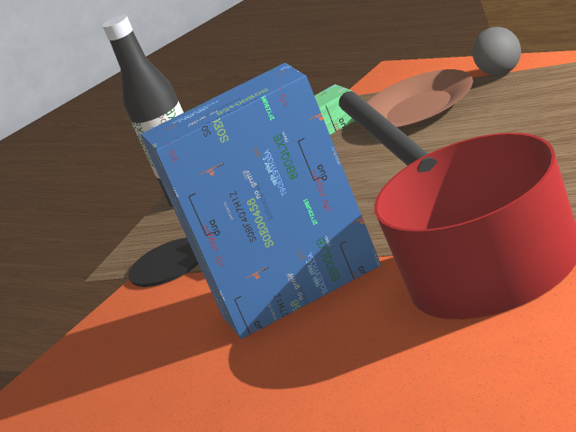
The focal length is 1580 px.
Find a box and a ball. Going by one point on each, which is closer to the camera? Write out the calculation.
Box: at (263, 198), depth ≈ 147.8 cm
Ball: at (496, 50), depth ≈ 181.3 cm
Compare the depths: 147.8 < 181.3
Closer: box
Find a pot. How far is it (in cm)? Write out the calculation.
Position in the image: (467, 189)
Edge pixels: (377, 217), (556, 158)
Apparent size = √((556 - 377)² + (217 - 158)²) = 188 px
True size ≈ 17.0 cm
Distance from the camera = focal length · true size / apparent size = 1580 · 17.0 / 188 = 142.9 cm
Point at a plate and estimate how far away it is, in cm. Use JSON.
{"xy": [421, 96], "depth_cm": 187.0}
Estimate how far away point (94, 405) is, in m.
1.509
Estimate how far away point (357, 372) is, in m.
1.386
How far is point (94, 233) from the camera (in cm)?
399.0
